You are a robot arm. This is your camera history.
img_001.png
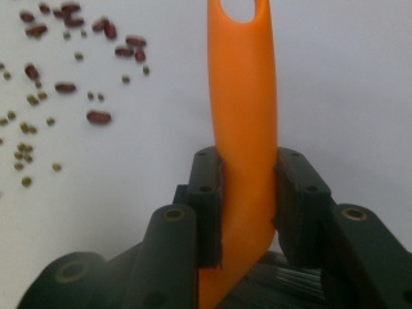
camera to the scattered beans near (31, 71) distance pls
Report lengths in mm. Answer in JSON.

{"estimate_mm": 207}

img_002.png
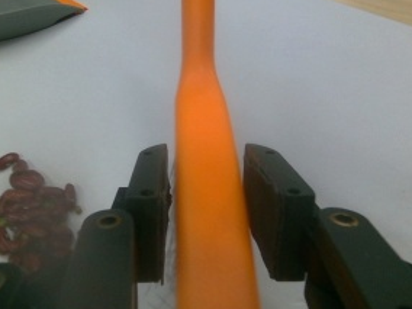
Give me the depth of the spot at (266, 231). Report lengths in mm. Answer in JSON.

{"estimate_mm": 82}

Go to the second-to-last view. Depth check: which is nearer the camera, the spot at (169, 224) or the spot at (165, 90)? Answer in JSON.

{"estimate": "spot at (169, 224)"}

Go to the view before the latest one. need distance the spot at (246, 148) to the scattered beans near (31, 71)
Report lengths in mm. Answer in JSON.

{"estimate_mm": 190}

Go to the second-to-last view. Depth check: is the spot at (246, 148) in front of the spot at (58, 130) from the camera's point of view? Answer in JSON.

{"estimate": true}

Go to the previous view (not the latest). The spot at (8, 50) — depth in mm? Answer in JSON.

{"estimate_mm": 226}

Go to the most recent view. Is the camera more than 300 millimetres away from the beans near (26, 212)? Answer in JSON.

{"estimate": false}

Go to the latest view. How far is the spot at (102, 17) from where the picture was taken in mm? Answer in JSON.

{"estimate_mm": 300}

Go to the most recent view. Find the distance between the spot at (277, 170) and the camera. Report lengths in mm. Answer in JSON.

{"estimate_mm": 86}

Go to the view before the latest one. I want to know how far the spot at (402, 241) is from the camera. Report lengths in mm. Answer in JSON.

{"estimate_mm": 132}

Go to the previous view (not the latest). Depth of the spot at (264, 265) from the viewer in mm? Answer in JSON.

{"estimate_mm": 120}

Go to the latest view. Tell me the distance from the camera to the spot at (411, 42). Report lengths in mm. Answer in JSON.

{"estimate_mm": 260}

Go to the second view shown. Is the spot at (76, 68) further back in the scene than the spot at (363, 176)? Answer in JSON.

{"estimate": true}

